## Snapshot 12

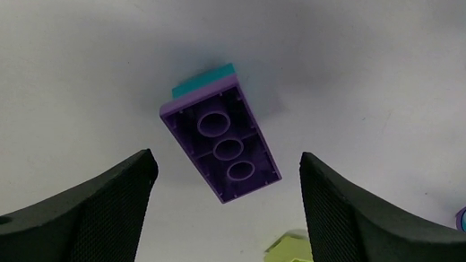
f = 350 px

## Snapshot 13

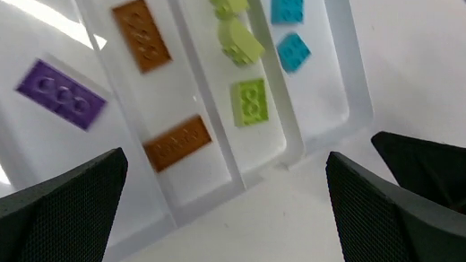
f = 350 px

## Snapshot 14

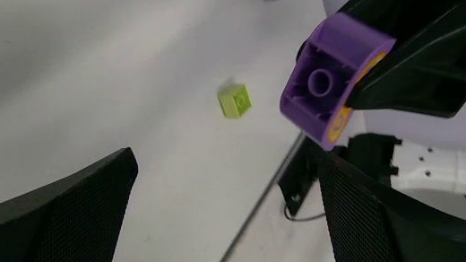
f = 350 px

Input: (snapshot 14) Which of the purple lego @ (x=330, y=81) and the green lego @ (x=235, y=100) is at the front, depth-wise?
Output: Looks like the purple lego.
